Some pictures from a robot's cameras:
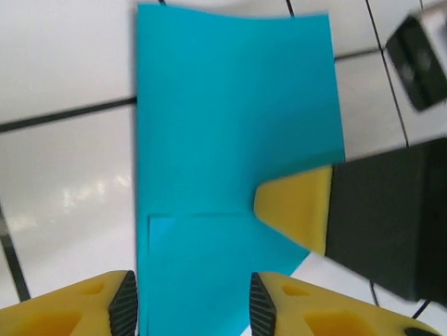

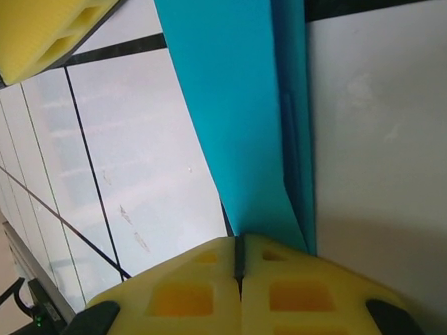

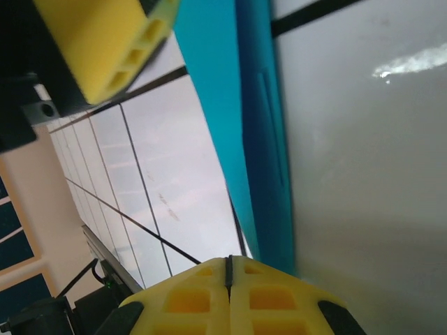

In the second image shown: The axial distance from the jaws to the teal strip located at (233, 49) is 0.006 m.
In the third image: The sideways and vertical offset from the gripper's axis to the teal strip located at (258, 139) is 0.008 m right and 0.044 m up.
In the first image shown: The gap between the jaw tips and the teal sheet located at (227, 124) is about 0.111 m.
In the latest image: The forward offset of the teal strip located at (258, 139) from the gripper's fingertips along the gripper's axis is 0.010 m.
